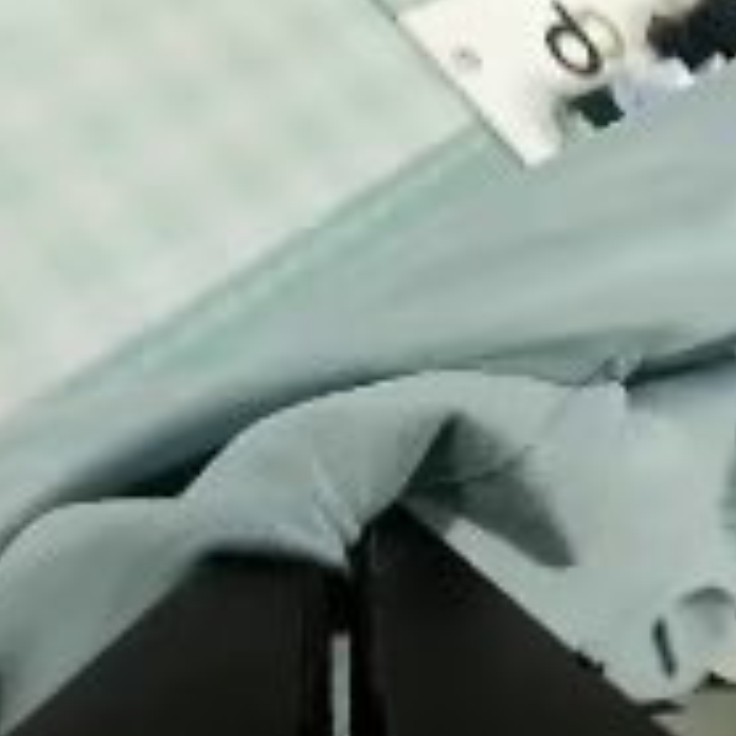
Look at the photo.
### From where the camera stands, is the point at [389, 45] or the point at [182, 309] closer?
point at [182, 309]

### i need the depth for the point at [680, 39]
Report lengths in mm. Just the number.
1250

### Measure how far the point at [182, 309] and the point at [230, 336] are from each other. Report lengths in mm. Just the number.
35

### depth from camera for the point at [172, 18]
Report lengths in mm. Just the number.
925

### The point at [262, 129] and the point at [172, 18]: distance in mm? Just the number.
107

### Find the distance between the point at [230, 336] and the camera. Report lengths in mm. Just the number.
821

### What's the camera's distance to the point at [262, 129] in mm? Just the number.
919

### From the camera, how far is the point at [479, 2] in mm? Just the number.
1117

